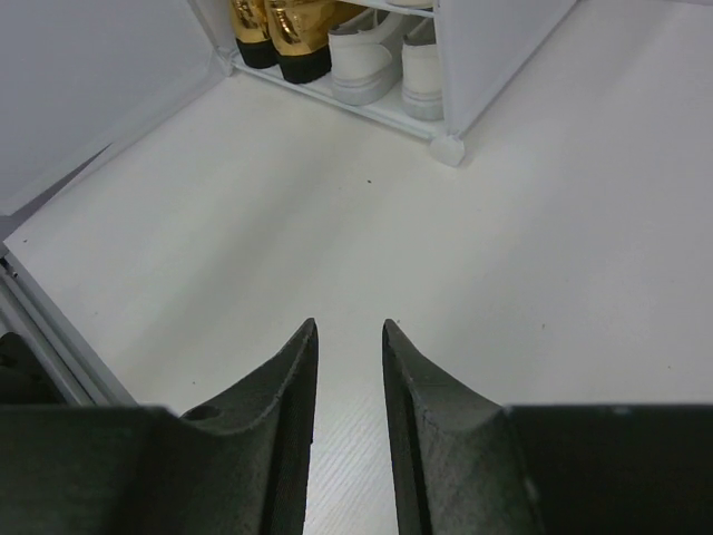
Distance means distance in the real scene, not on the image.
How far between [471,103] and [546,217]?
5.39 inches

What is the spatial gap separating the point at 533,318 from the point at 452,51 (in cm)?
23.2

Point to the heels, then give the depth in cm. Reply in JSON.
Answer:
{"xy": [292, 35], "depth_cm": 53.4}

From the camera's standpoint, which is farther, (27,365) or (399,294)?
(27,365)

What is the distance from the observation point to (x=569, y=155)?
0.425 metres

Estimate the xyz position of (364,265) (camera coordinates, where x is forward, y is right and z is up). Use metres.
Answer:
(0.422, 0.010, 0.003)

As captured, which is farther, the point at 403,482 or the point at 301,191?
the point at 301,191

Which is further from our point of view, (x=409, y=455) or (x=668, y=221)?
(x=668, y=221)

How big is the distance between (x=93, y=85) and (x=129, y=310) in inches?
12.37

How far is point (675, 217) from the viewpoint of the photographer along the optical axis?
0.364 m

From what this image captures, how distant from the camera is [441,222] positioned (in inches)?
16.69

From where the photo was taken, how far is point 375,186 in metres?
0.470

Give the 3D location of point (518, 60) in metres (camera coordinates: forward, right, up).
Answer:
(0.467, 0.178, 0.225)

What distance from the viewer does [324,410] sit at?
0.361 m

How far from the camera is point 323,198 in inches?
18.89

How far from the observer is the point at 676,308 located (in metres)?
0.329

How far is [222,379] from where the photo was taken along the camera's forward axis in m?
0.401

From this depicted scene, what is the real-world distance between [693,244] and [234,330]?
0.407m
